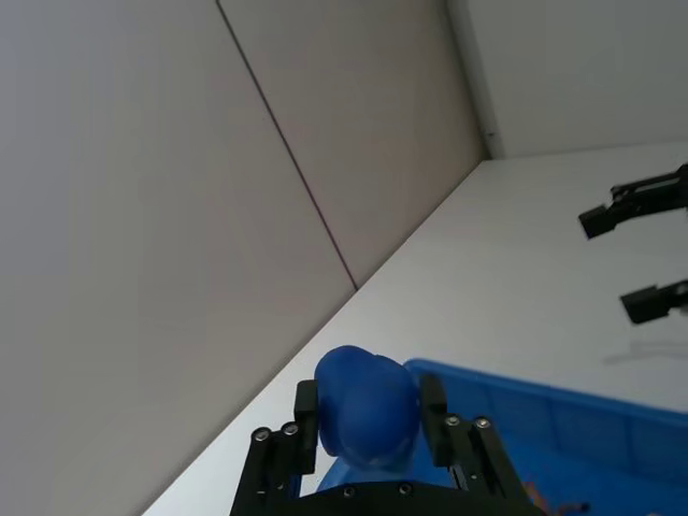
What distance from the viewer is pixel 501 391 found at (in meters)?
0.308

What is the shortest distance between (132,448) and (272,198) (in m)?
0.307

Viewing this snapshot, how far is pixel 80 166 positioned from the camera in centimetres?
37.8

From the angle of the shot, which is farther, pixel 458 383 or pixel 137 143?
pixel 137 143

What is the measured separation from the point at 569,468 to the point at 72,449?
1.366 feet

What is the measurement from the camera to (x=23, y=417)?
35.4cm

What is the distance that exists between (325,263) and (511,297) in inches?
9.58

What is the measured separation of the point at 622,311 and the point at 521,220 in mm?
229

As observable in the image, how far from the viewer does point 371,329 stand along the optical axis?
53.8 cm

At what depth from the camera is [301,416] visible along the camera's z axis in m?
0.162

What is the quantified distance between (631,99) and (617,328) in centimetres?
41.3

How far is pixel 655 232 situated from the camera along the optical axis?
0.482 meters

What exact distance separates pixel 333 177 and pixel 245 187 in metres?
0.141

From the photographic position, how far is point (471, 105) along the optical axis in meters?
0.809

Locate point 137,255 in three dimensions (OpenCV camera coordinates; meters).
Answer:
(-0.205, 0.004, 0.414)

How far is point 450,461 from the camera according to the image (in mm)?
148

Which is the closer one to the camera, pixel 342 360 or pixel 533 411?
pixel 342 360

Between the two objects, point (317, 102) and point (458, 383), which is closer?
point (458, 383)

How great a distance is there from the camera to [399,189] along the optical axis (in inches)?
27.00

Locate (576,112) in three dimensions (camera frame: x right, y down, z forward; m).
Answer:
(0.375, -0.226, 0.683)

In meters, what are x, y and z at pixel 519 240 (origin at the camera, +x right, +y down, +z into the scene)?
(0.236, -0.015, 0.573)

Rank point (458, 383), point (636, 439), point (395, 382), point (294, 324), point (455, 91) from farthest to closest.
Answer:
point (455, 91) > point (294, 324) > point (458, 383) > point (636, 439) > point (395, 382)

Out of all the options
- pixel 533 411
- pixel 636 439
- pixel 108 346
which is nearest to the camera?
pixel 636 439
